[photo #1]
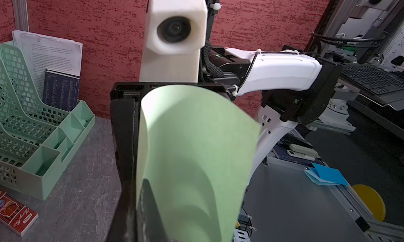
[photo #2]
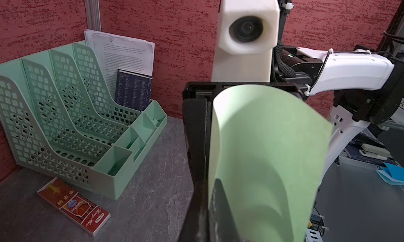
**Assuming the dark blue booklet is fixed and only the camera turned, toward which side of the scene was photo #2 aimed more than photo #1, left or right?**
left

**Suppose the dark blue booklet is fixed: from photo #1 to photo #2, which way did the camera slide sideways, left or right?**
left

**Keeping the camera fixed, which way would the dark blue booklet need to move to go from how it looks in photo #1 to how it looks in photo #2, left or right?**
right

